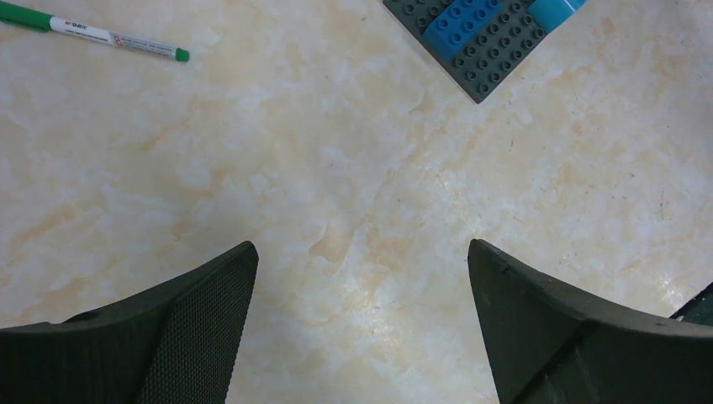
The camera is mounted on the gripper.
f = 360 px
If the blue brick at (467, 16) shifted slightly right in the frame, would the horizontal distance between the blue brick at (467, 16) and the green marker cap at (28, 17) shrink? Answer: no
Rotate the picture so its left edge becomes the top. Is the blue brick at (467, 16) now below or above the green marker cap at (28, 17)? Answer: below
